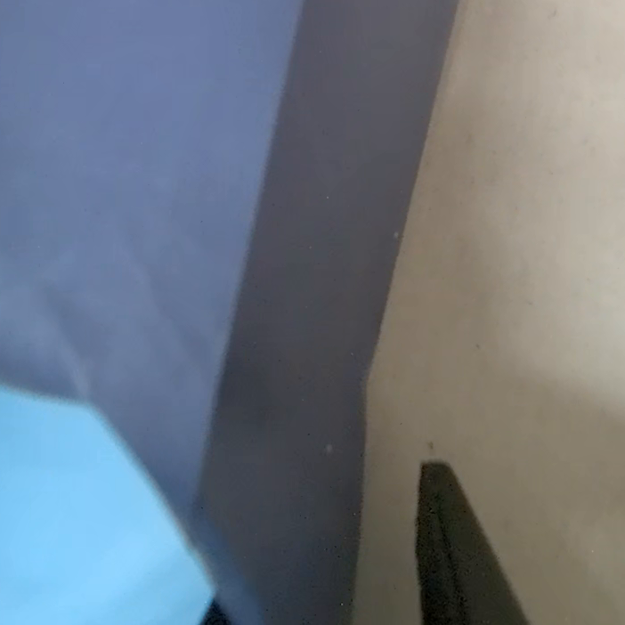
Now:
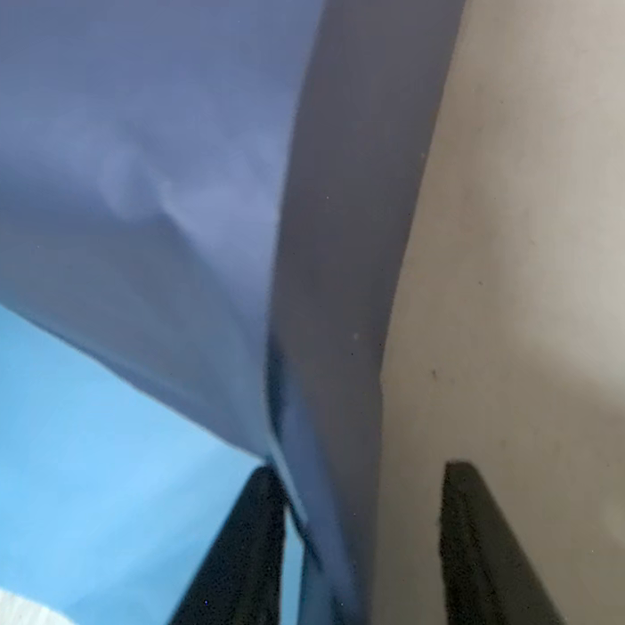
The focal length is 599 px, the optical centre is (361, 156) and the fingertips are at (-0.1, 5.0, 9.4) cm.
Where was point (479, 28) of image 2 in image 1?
[465, 76]
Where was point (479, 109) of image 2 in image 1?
[470, 159]
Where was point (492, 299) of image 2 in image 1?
[490, 363]
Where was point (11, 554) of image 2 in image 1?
out of view
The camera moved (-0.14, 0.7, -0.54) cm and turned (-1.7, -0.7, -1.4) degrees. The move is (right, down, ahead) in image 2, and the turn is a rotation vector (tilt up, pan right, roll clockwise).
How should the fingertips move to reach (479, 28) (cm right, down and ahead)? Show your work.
Same point in image 1: (465, 76)
Lens distortion: small, but non-square pixels can throw off triangulation
Depth by eye ~ 13.0 cm
Right of the camera ~ 2.6 cm
Down from the camera ~ -2.6 cm
Offset = (right, down, depth) - fingertips = (2.6, -2.6, 13.0) - (-0.1, 5.0, 9.4) = (2.7, -7.6, 3.6) cm
Between the fingers? no
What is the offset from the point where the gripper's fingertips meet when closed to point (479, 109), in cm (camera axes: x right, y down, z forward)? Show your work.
Same point in image 1: (470, 159)
Lens distortion: small
With the camera's turn undone = (470, 159) rotated by (1.7, 0.7, 1.4) degrees = (478, 144)
Disparity in y = 144 - 109 = 35 px
Pixels from centre = 144 - 156 = -12 px
Depth = (focal length * move down - pixels from centre * move ahead) / disparity = (599 * 0.7 - (-12) * (-0.54)) / 35 = (419.3 - 6.48) / 35 = 412.82 / 35 = 11.8 cm
Right of the camera = (x - centre x) * depth / focal length = (479 - 361) * 11.8 / 599 = 2.3 cm
Down from the camera = (y - centre y) * depth / focal length = (109 - 156) * 11.8 / 599 = -0.9 cm
Offset = (right, down, depth) - fingertips = (2.3, -0.9, 11.8) - (-0.1, 5.0, 9.4) = (2.4, -5.9, 2.4) cm
Between the fingers? no
